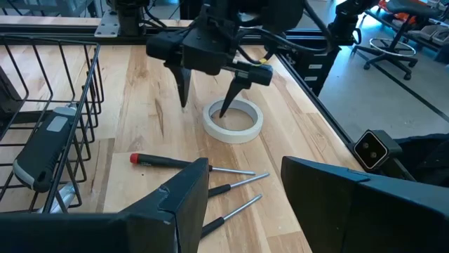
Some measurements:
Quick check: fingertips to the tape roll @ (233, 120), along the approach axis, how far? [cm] 27.8 cm or so.
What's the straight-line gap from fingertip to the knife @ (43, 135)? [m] 0.267 m in a straight line.
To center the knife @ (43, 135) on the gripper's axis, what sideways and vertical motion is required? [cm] It's 22.1 cm left and 4.1 cm down.
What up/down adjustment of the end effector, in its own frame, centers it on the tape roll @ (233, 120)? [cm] It's 6.6 cm down.
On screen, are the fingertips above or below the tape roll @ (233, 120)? The fingertips appear below the tape roll @ (233, 120) in the image.
